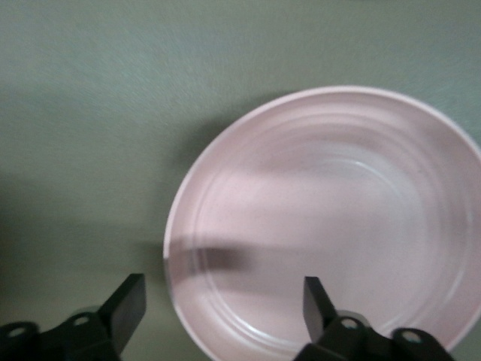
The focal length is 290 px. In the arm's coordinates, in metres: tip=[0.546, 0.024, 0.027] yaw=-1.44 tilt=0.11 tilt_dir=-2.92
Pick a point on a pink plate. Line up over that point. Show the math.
Pink plate: pixel (348, 186)
Spot straight below the gripper: (226, 267)
Gap right in the image ≈ 0.079 m
Gap up in the image ≈ 0.053 m
Image right, in the arm's axes = (cos(yaw), sin(yaw)) = (cos(-1.44), sin(-1.44)) = (0.130, -0.991)
Image up, in the arm's axes = (-sin(yaw), cos(yaw)) = (0.991, 0.130)
Move = gap right × image right + gap up × image up = 0.079 × (0.130, -0.991) + 0.053 × (0.991, 0.130) = (0.063, -0.071) m
Goal = tip + move = (0.546, 0.024) + (0.063, -0.071) = (0.609, -0.047) m
Distance to move = √(0.063² + (-0.071)²) = 0.095 m
Already lined up (within 0.02 m)? 0.095 ≥ 0.02, so no
